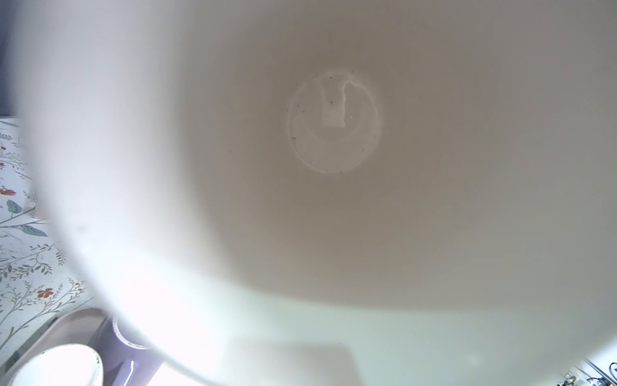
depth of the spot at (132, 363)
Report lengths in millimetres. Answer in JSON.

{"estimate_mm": 230}

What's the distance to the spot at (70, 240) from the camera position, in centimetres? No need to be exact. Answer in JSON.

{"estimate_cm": 5}

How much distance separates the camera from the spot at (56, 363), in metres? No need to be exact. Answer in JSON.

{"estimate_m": 0.18}

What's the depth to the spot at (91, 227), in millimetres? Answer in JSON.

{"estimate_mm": 50}

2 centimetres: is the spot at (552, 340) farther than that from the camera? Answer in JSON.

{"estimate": true}

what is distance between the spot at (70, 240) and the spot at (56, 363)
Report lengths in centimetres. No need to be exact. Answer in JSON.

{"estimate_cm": 23}

